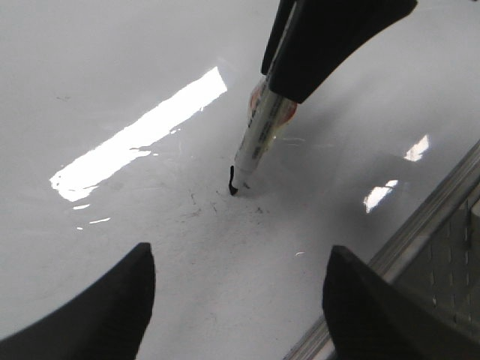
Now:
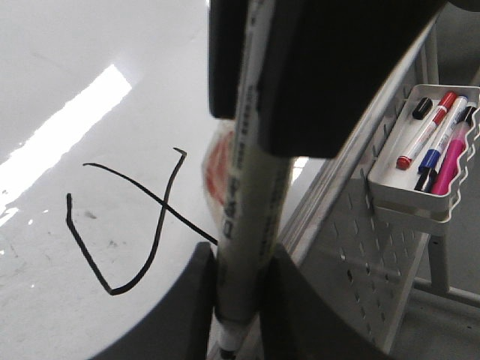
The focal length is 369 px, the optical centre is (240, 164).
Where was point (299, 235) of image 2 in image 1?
[411, 240]
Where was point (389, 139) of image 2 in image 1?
out of view
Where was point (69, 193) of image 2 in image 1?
[232, 167]
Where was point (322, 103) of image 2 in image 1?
moved
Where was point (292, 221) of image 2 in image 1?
[406, 227]
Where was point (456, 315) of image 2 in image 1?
out of view
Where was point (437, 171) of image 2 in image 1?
out of view
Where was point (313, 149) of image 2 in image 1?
moved
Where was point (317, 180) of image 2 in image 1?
[433, 196]
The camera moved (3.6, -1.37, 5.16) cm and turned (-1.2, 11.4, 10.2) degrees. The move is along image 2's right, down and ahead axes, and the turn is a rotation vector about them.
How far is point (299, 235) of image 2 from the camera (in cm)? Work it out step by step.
In image 1: (411, 240)
Lens distortion: small
Without the rotation = (411, 240) rotated by (1.2, -11.4, -10.2) degrees = (337, 204)
Disparity in x = 337 − 299 = 38 px
Pixels from centre = 337 − 240 = 97 px
Depth = (focal length × move right − pixels from centre × move ahead) / disparity = (369 × 3.6 − 97 × 5.16) / 38 = (1328.4 − 500.52) / 38 = 827.88 / 38 = 21.8 cm
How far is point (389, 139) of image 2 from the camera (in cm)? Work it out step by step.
In image 1: out of view, so can't triangulate
Depth ≈ 50.8 cm
